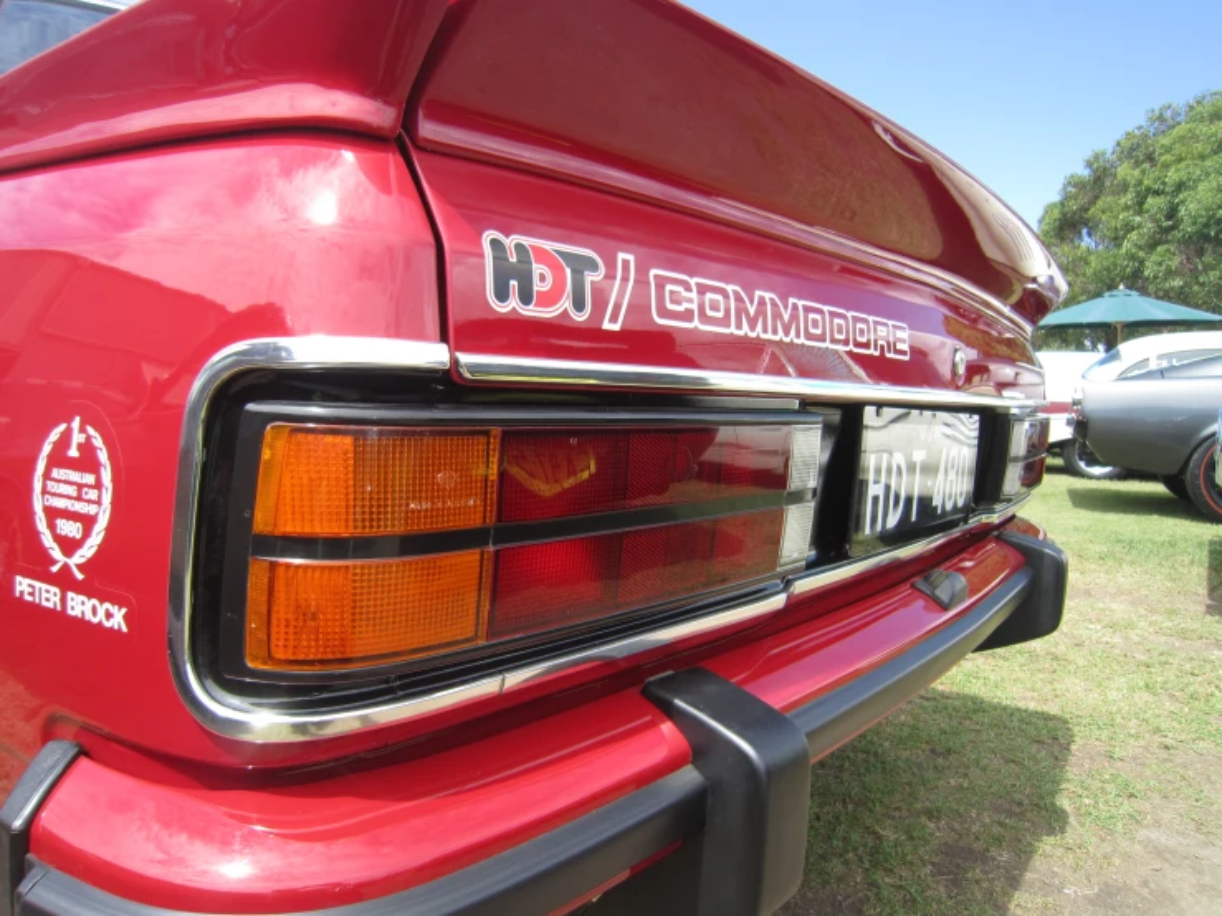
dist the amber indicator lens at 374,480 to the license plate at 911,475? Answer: 30.7 inches.
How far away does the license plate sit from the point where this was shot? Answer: 53.0 inches.
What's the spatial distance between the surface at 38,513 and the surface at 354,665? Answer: 10.6 inches.
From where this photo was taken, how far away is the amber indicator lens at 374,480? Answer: 29.6 inches.
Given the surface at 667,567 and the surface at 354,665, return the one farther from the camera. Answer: The surface at 667,567.
